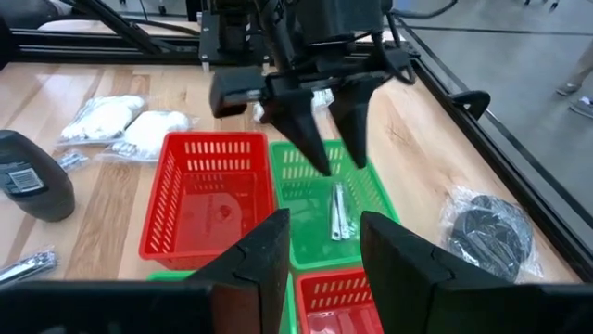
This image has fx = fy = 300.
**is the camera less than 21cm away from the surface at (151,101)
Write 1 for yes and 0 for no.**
0

